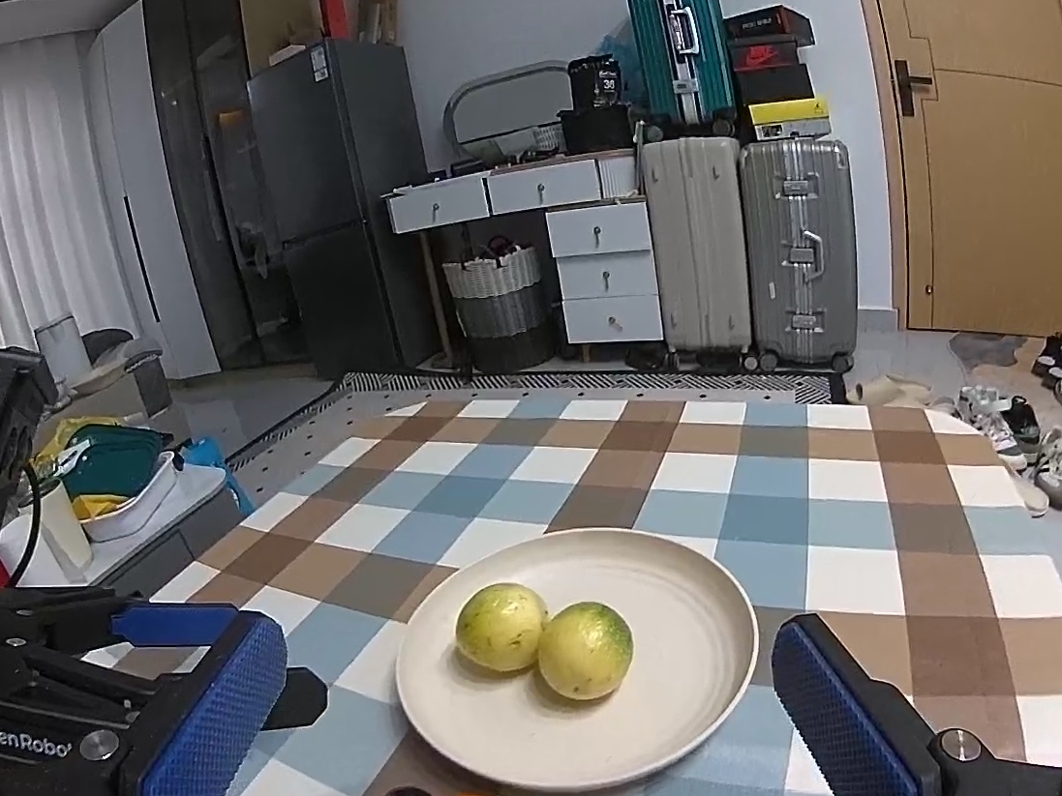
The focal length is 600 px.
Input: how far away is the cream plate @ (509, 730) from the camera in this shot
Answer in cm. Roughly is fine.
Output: 28
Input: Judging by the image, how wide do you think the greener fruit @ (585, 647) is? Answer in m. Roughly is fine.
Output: 0.05
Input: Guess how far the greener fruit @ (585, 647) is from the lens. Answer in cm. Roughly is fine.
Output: 28
